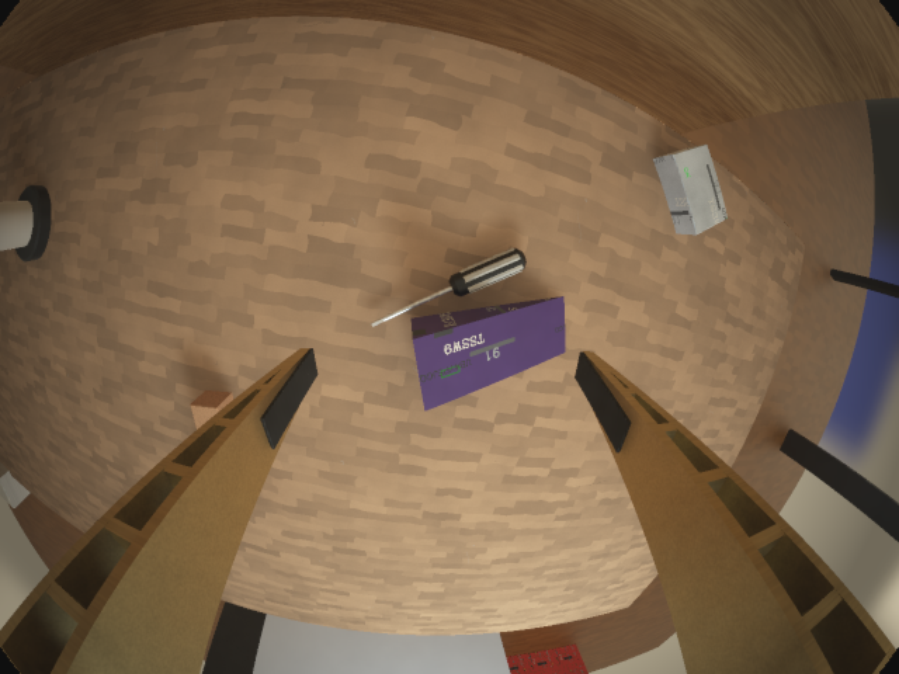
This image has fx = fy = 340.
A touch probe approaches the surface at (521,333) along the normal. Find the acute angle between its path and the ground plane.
66 deg
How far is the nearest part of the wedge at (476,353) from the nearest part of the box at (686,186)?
5.5 inches
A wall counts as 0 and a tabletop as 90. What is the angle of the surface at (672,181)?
0 deg
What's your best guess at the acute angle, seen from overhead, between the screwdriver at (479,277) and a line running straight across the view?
23 deg
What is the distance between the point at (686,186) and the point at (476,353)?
9.3 inches
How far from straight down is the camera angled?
18 deg
